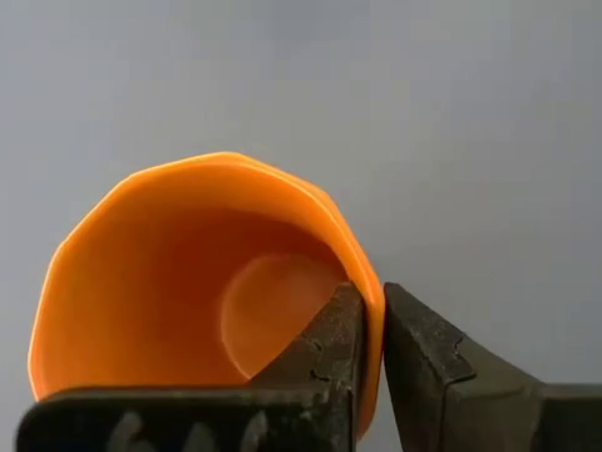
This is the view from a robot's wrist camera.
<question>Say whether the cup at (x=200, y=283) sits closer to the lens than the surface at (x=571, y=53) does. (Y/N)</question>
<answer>Y</answer>
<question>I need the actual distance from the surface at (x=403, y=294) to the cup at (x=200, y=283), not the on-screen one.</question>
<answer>They're about 8.1 centimetres apart.</answer>
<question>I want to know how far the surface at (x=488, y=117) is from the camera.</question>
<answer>Around 23.4 centimetres.</answer>
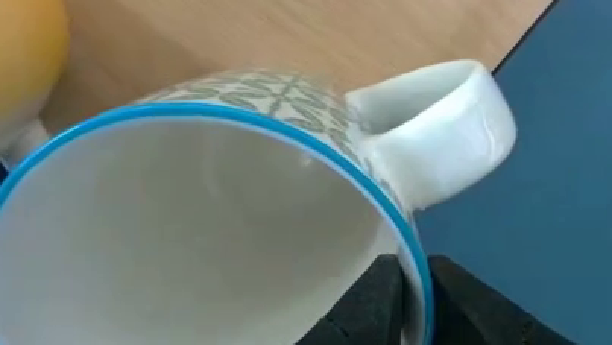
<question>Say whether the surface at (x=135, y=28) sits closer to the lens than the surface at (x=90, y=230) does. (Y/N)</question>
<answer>N</answer>
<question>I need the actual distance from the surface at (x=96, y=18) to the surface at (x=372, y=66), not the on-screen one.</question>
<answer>They're about 10.2 centimetres apart.</answer>
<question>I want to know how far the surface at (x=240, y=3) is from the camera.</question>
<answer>Around 18.3 centimetres.</answer>
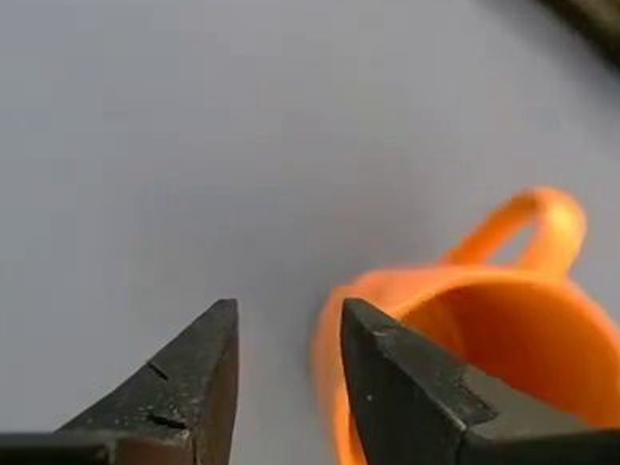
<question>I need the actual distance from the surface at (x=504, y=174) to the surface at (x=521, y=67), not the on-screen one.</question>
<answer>They're about 5.3 centimetres apart.</answer>
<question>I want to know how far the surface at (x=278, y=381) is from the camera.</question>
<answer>Around 24.2 centimetres.</answer>
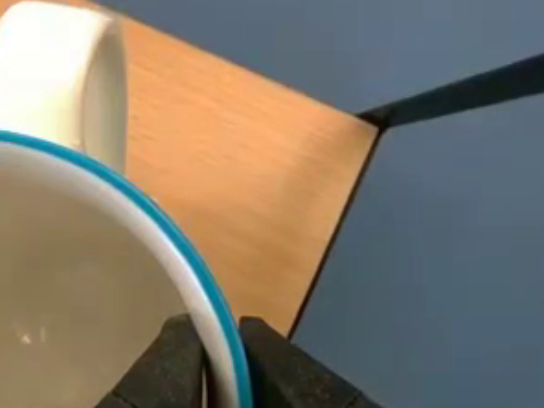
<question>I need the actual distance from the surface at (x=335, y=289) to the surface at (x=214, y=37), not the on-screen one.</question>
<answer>They're about 11.7 centimetres apart.</answer>
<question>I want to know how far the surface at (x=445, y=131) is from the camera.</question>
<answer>Around 26.6 centimetres.</answer>
